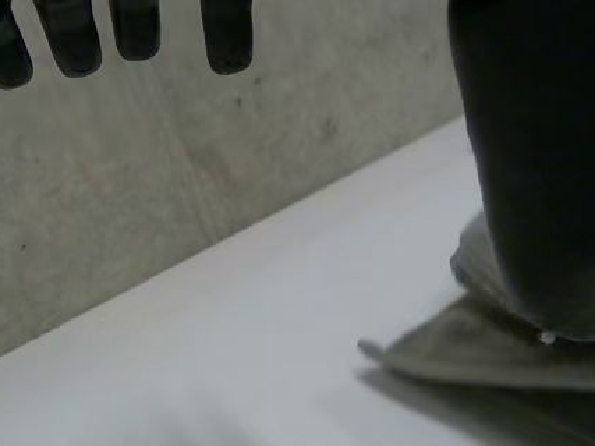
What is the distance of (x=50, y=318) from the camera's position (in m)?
0.596

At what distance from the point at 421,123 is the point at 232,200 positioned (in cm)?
32.7

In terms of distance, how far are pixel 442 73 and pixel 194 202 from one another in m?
0.439

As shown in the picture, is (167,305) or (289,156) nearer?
(167,305)

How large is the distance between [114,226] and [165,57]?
0.687 feet

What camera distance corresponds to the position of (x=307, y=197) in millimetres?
752

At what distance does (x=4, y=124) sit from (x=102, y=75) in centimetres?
12.0

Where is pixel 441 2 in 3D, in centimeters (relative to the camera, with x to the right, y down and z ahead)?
(21.2, -33.0, 84.1)

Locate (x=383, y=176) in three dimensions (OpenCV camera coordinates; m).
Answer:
(0.109, -0.060, 0.717)

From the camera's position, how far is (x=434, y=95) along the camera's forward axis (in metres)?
0.850

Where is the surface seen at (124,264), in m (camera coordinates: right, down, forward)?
(-0.206, 0.049, 0.635)

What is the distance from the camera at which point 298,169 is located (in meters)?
0.744

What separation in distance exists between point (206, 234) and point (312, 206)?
0.454 feet

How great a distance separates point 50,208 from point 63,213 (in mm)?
15

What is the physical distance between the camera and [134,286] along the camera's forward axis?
2.106 feet

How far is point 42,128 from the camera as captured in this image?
22.75 inches

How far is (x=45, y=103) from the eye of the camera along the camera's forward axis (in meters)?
0.577

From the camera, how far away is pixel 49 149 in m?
0.583

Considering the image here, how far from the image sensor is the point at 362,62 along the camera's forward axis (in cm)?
78.0
